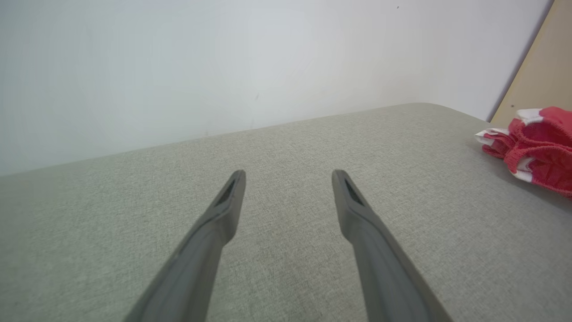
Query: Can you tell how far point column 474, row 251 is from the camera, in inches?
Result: 6.9
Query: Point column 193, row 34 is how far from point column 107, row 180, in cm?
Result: 25.7
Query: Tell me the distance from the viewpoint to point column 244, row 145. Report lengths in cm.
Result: 30.1
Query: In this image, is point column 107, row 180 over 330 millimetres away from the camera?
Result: no
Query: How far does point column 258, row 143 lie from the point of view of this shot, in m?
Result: 0.309
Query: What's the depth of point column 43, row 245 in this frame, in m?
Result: 0.146
